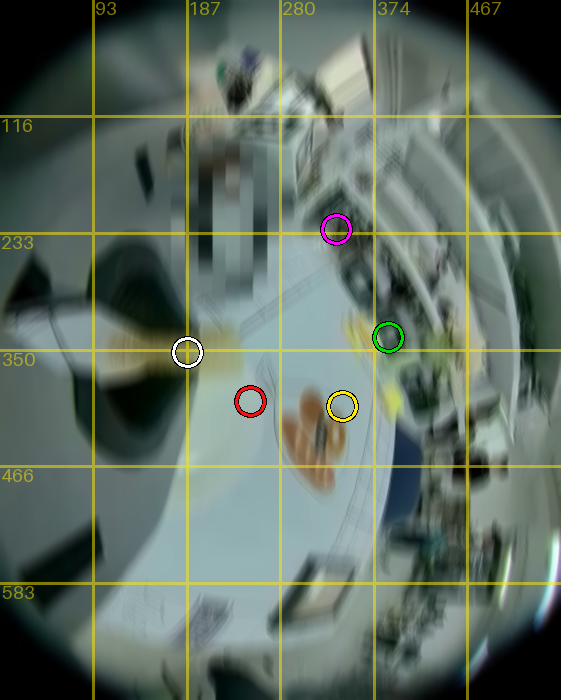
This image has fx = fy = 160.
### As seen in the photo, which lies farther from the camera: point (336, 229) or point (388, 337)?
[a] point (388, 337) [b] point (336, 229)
[b] point (336, 229)

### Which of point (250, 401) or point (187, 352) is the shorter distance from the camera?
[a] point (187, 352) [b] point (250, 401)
[a] point (187, 352)

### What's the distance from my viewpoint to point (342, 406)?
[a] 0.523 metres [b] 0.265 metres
[b] 0.265 metres

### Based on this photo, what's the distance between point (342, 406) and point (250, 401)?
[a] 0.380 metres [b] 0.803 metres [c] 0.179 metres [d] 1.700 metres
[c] 0.179 metres

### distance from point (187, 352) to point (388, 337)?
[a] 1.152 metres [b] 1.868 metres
[a] 1.152 metres

